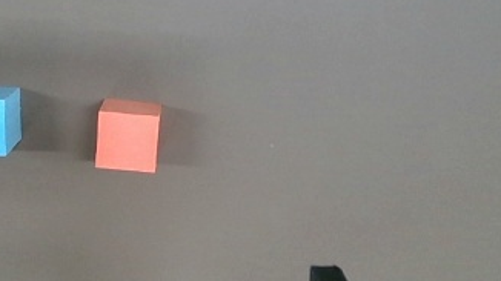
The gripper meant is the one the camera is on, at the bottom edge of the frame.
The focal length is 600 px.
Which direction, left or right, aligns the end effector with the orange cube?

Left, as far as I can tell.

Give the depth of the orange cube relative to the camera. Round it.

It's about 23 inches away.

